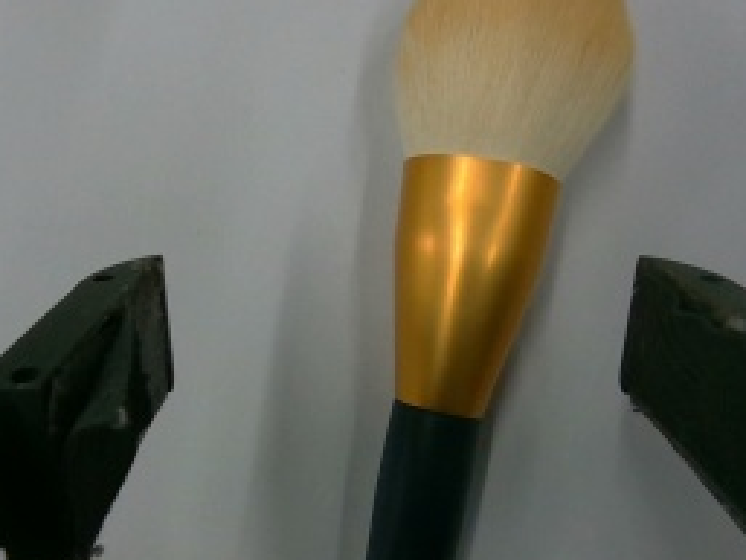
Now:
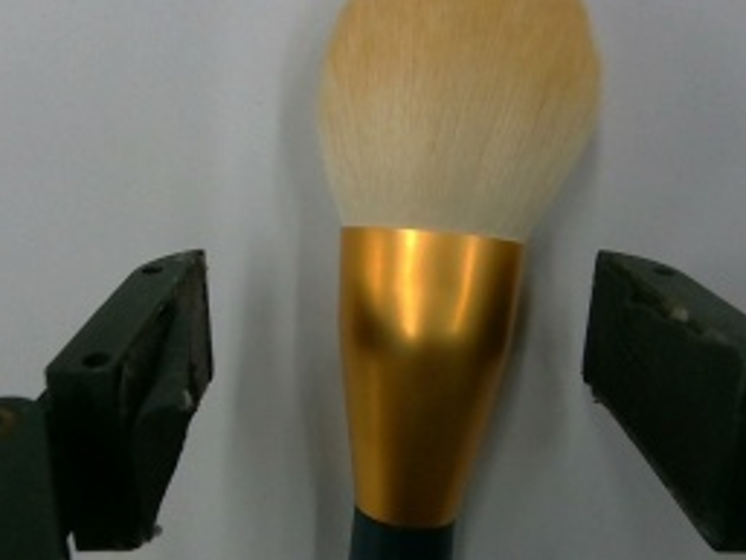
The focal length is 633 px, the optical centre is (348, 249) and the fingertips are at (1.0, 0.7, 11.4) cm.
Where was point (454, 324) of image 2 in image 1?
[494, 240]
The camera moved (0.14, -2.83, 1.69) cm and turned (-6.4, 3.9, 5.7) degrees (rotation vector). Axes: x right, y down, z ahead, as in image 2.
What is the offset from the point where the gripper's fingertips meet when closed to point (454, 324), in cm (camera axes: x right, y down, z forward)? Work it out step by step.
Same point in image 1: (494, 240)
Lens distortion: small
With the camera's turn undone = (494, 240) rotated by (6.4, -3.9, -5.7) degrees = (445, 157)
Parallax in y = 157 - 324 = -167 px
Pixels from centre = 157 - 249 = -92 px
Depth = (focal length × move down - pixels from centre × move ahead) / parallax = (633 × (-2.83) - (-92) × 1.69) / (-167) = (-1791.39 - (-155.48)) / (-167) = -1635.91 / (-167) = 9.8 cm
Right of the camera = (x - centre x) × depth / focal length = (454 - 348) × 9.8 / 633 = 1.6 cm
Down from the camera = (y - centre y) × depth / focal length = (324 - 249) × 9.8 / 633 = 1.2 cm
Offset = (right, down, depth) - fingertips = (1.6, 1.2, 9.8) - (1.0, 0.7, 11.4) = (0.6, 0.5, -1.6) cm
Between the fingers? yes
